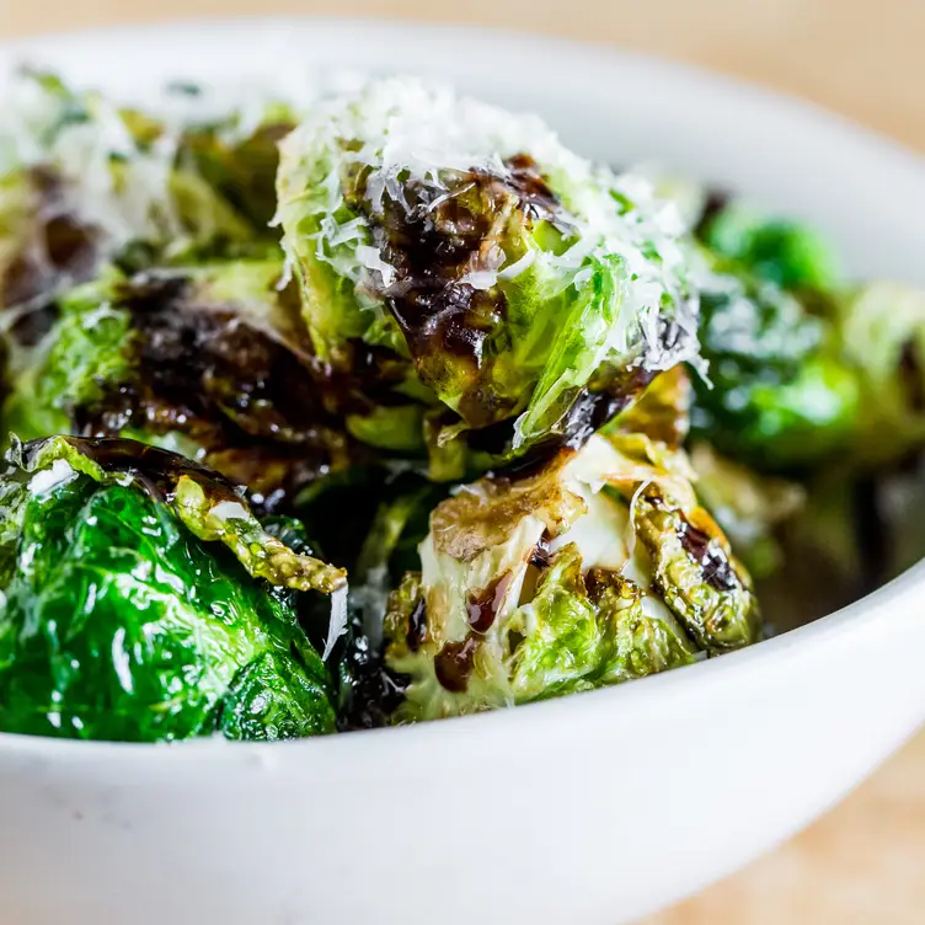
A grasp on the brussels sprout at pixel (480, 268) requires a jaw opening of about 3.0 cm.
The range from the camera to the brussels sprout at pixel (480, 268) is 14.5 cm.
